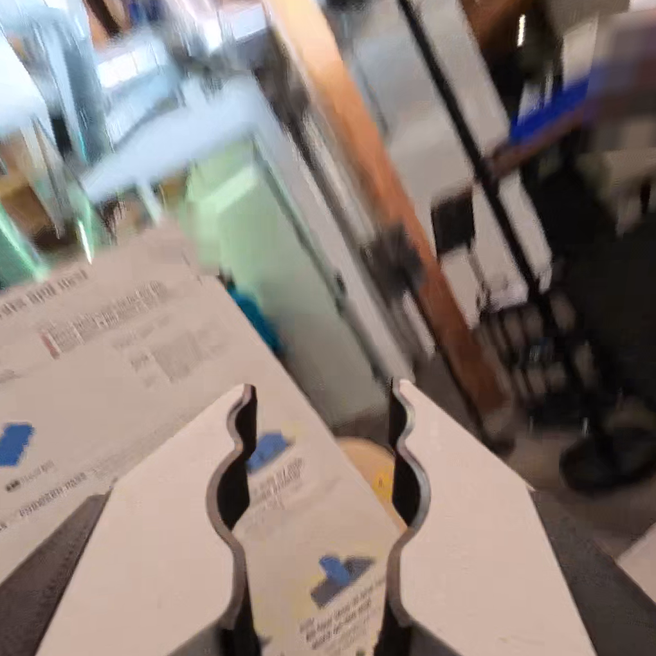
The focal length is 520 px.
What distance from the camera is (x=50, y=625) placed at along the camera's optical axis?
6.3 cm

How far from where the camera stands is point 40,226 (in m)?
4.967

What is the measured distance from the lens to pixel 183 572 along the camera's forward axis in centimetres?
7.2

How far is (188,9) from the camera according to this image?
2.989 metres

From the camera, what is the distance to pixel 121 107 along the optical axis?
340.6 centimetres

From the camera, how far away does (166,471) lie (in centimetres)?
9.5

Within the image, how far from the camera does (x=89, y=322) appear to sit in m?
0.387

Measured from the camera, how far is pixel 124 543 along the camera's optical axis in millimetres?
77

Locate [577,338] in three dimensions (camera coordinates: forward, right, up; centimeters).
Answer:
(233.6, 110.6, -8.9)

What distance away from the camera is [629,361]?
821 mm
